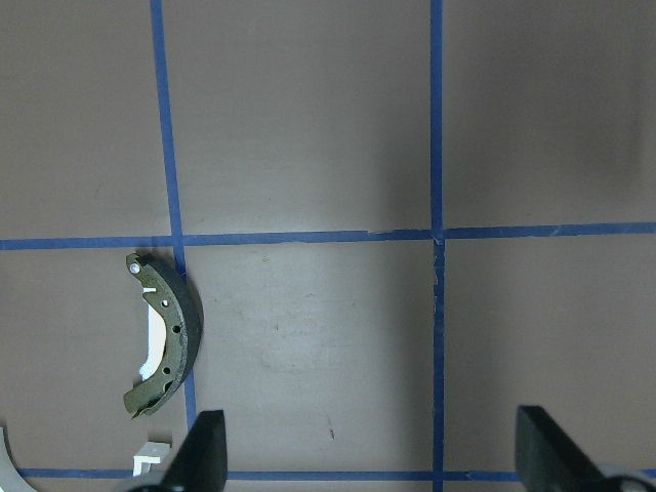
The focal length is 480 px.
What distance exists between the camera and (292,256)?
1.434 feet

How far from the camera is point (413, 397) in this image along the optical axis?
45.2 centimetres

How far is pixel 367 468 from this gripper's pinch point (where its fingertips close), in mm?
346

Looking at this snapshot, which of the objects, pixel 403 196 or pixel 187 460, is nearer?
pixel 187 460

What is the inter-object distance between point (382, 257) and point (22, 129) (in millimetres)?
349

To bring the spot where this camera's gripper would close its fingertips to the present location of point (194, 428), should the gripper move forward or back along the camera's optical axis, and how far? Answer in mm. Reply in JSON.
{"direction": "back", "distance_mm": 28}

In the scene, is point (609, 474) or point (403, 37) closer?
point (403, 37)

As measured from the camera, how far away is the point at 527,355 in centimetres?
44.1

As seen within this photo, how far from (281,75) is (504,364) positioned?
331mm

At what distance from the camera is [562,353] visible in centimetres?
43.9

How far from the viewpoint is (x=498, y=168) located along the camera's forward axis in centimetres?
41.6

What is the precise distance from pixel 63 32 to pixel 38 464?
0.422 m

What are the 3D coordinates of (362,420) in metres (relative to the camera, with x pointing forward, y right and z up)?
(0.459, 0.030, -0.167)

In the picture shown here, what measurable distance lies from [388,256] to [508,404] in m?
0.182

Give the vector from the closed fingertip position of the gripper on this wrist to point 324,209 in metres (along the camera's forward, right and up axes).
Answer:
(0.269, -0.018, 0.092)

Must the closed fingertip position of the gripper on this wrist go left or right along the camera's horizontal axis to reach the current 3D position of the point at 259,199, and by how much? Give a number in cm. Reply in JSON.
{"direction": "left", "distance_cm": 7.7}

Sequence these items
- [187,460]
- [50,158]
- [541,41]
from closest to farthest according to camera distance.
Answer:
[187,460] < [541,41] < [50,158]

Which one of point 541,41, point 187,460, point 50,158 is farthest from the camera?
point 50,158

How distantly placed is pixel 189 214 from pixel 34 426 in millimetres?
273

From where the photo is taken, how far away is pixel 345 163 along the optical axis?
42.2 centimetres

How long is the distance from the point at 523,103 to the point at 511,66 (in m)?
0.032

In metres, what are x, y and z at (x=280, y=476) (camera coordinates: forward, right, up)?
(0.472, -0.050, -0.227)

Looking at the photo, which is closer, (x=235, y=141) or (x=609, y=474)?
(x=235, y=141)

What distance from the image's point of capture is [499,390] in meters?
0.447

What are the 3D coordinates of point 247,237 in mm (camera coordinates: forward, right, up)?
(436, -76, 10)

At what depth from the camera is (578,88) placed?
40.2cm

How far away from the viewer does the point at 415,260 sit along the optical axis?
0.432 meters
